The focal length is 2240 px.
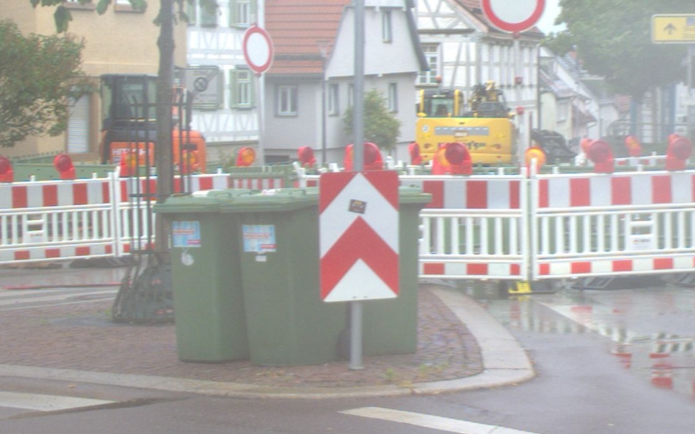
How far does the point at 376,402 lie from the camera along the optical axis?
20190mm

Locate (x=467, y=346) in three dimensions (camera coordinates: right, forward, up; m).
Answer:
(0.69, 12.96, -0.74)

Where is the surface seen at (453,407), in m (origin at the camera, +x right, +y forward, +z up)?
(0.60, 12.70, -1.07)

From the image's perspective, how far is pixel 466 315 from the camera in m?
13.0

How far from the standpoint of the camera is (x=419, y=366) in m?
20.1

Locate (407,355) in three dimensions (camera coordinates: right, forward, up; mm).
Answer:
(538, 20160, -1231)

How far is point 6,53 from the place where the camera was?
34.0 metres

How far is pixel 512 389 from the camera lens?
1288cm

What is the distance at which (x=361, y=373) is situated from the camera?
65.9ft

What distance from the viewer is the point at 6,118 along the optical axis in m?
35.4

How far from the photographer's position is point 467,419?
13010 mm

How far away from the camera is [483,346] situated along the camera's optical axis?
1297 centimetres
